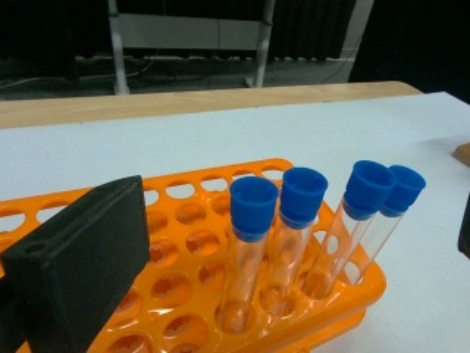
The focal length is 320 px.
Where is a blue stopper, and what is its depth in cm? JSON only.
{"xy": [253, 189], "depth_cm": 10.9}
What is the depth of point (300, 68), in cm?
231.5
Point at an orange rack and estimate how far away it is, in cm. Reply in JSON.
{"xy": [162, 321], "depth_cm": 13.7}
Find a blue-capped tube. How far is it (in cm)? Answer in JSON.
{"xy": [370, 180], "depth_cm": 12.1}
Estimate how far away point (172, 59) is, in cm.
201.7
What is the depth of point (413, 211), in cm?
30.5
